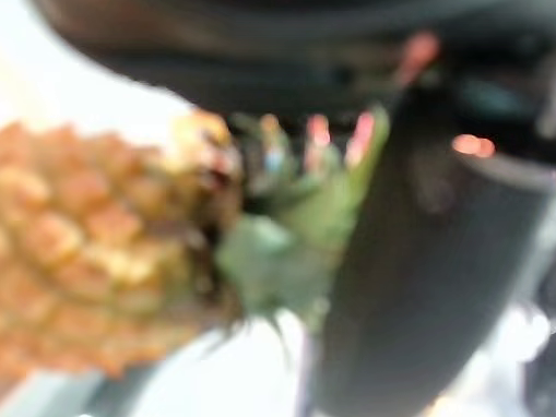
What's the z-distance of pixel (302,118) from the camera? 75 millimeters
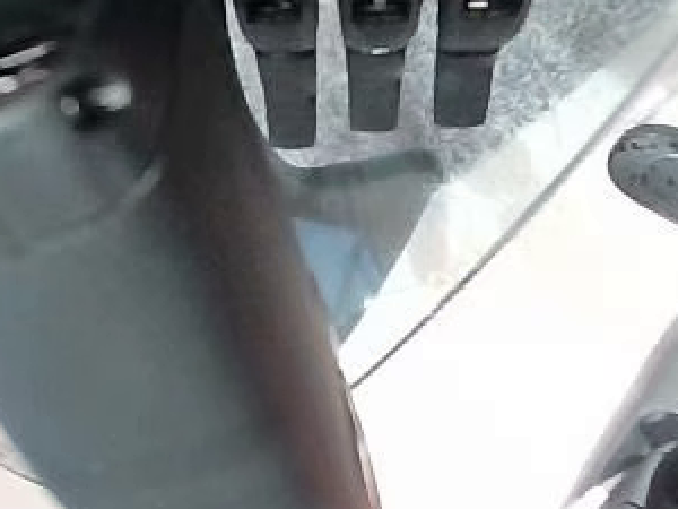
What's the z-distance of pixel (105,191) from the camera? 51 millimeters
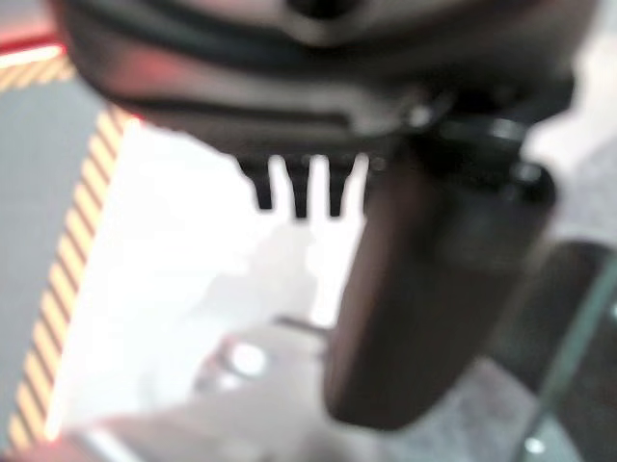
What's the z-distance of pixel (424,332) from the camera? 63 millimeters
